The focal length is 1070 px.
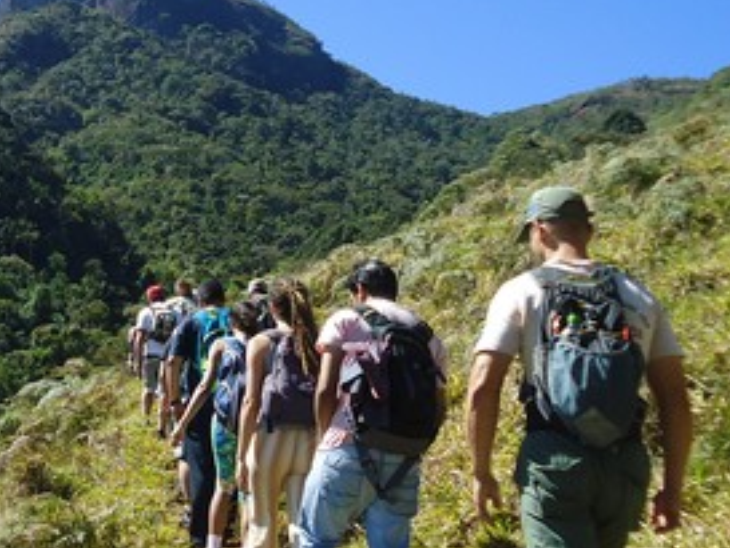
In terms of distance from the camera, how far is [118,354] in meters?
31.3

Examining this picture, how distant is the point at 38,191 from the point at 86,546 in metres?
73.0

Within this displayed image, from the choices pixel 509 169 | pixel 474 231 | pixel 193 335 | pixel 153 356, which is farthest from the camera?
pixel 509 169

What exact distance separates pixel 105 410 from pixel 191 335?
248 inches

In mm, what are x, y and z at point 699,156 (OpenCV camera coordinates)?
(4174, -1507, 14649)

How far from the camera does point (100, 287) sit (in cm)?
6415

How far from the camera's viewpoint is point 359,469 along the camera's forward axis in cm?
389

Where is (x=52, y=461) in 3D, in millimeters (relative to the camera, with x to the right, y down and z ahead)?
(-2882, 1746, 9638)

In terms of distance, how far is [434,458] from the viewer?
6.44 metres

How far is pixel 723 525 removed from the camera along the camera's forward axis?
439 centimetres

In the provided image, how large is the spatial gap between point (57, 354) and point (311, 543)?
152 ft

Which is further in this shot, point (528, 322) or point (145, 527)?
point (145, 527)

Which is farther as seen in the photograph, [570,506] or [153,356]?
[153,356]

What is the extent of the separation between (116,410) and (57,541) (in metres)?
6.37

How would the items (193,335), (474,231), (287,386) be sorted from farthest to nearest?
(474,231) > (193,335) > (287,386)

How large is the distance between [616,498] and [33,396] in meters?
12.3

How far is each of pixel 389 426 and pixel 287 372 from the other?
0.91m

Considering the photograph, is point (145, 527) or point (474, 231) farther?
point (474, 231)

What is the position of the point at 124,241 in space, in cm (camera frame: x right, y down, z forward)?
(-1703, -228, 7469)

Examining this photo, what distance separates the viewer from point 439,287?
39.3 feet

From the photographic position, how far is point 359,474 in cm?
390

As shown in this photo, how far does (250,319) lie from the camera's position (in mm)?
5282

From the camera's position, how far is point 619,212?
42.1 ft
